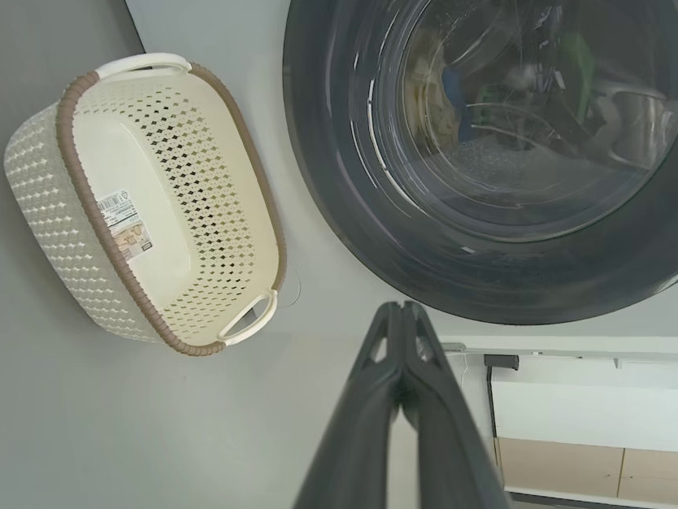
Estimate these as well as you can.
width of the basket (m) = 0.25
which farther the white washing machine vs the basket = basket
